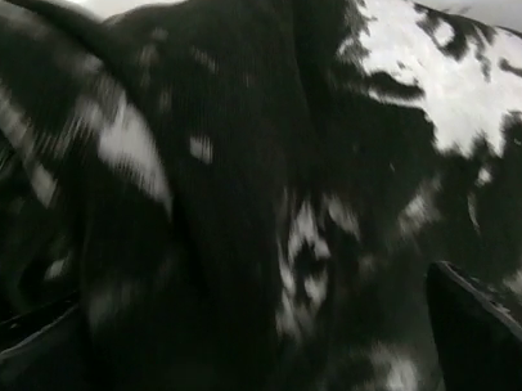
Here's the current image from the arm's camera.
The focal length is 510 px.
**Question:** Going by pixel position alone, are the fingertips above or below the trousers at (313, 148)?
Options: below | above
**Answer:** below

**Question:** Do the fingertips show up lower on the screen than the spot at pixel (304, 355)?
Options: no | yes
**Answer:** no

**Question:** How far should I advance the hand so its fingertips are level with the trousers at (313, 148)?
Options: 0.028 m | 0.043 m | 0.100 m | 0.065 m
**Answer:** 0.028 m

